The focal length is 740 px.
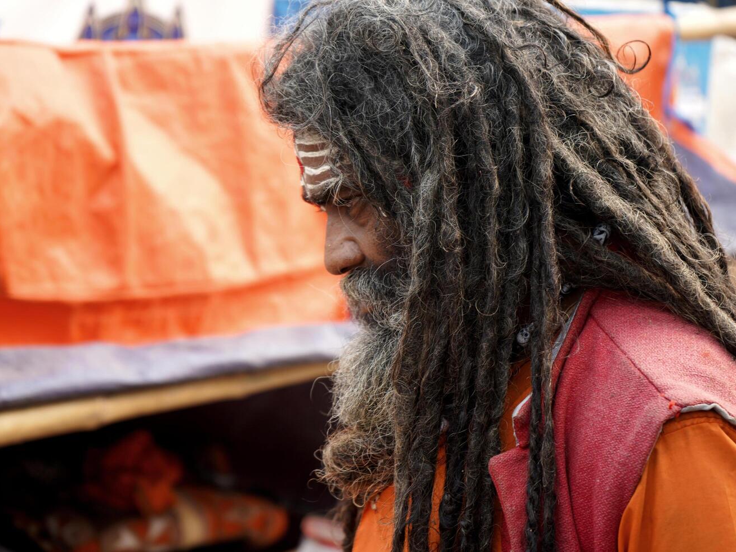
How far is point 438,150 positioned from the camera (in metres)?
1.15

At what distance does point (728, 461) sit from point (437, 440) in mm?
413

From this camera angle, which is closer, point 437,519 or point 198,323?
point 437,519

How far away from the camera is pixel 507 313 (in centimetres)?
112

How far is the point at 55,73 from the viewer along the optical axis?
2117mm

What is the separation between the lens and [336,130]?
4.17 feet

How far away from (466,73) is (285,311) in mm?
1482

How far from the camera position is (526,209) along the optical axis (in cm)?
113

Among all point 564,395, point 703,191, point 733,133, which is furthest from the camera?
point 733,133

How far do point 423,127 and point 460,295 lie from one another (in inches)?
11.0

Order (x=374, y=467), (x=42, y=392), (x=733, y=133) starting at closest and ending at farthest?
1. (x=374, y=467)
2. (x=42, y=392)
3. (x=733, y=133)

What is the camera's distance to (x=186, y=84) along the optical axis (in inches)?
91.7

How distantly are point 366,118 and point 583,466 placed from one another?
2.12ft

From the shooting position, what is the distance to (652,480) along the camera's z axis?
36.7 inches

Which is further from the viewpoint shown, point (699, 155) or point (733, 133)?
point (733, 133)

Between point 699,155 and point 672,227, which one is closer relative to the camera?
point 672,227

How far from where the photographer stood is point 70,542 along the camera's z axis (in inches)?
113

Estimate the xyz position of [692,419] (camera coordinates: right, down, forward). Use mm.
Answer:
(409, 181, 927)

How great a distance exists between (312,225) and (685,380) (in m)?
1.72

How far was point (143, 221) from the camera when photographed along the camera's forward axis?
7.28 ft

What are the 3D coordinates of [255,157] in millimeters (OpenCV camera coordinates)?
(-368, -386, 2426)

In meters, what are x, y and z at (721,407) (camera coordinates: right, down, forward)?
(0.45, 0.17, 0.93)

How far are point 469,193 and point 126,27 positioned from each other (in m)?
1.84
